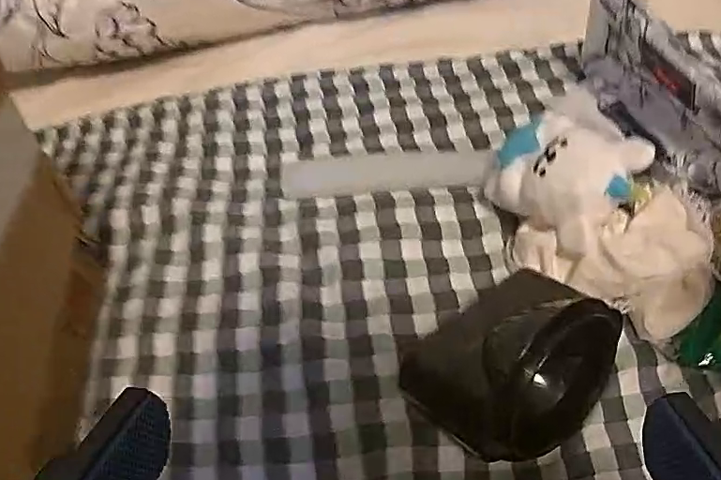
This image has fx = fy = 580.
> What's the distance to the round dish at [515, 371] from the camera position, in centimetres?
17.0
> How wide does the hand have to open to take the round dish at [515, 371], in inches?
2.8
